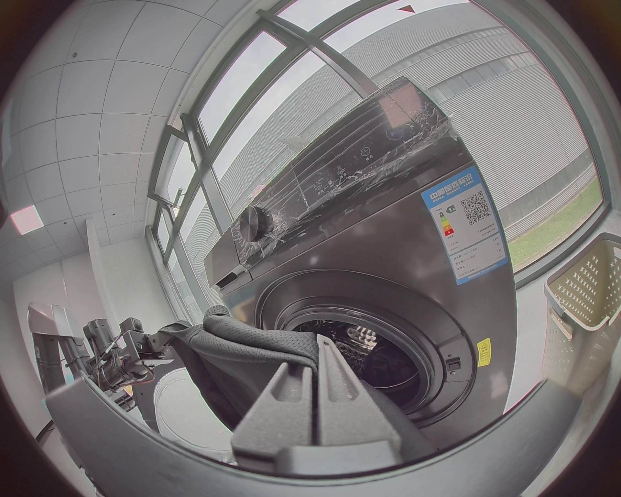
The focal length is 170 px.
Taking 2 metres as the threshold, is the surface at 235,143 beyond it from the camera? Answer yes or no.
No
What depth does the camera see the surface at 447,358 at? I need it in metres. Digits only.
0.169
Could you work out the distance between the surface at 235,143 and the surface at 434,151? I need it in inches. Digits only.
62.1
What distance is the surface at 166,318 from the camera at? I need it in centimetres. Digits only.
247.6
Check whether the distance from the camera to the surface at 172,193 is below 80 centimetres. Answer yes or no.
No
